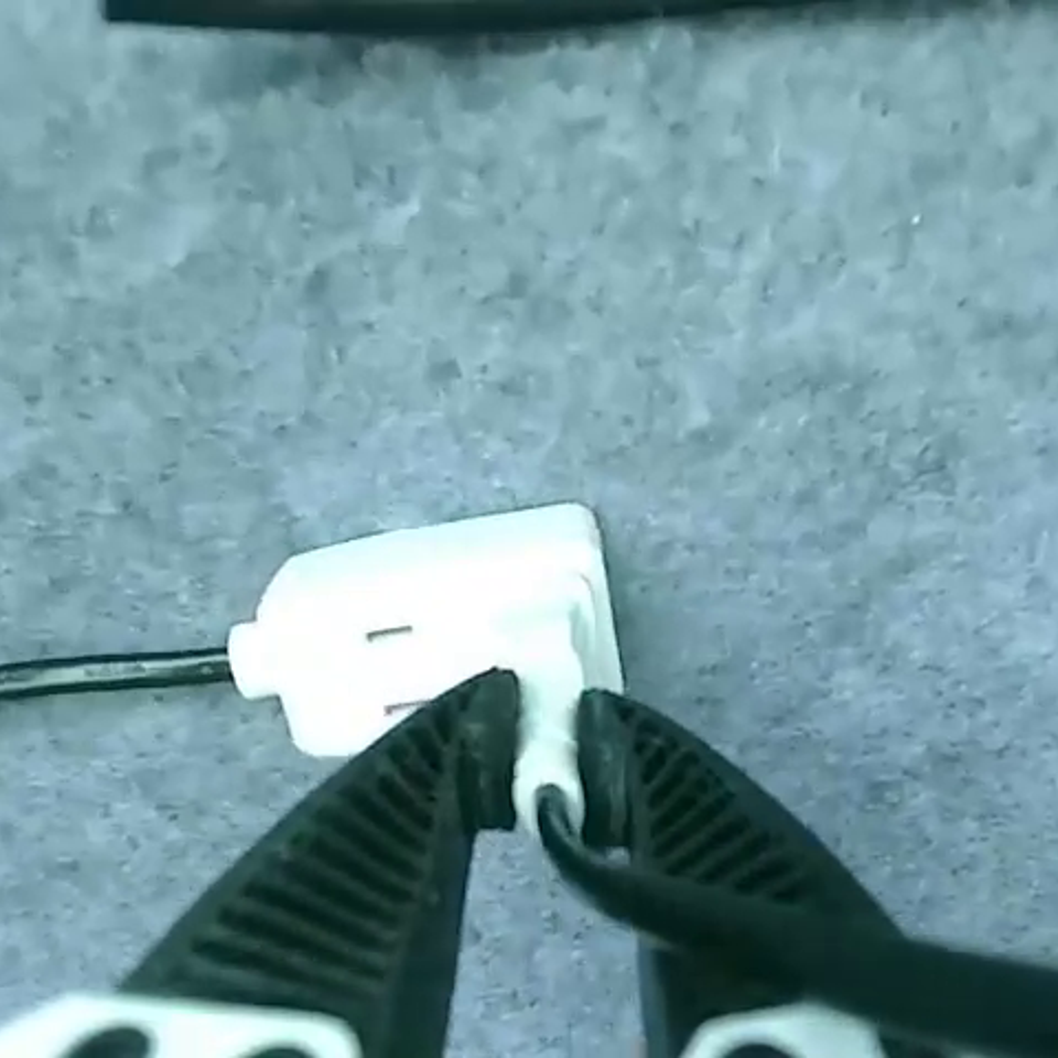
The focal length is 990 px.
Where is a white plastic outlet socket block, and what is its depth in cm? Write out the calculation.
Pixel: (366, 627)
Endpoints: (235, 672), (608, 593)
Apparent size = sqrt((608 - 235)^2 + (672 - 593)^2) = 381 px
Actual size ≈ 5.2 cm
Distance = focal length * actual size / apparent size = 990 * 5.2 / 381 = 13.5 cm
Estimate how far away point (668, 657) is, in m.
0.162
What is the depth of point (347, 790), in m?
0.100
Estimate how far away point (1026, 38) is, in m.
0.124
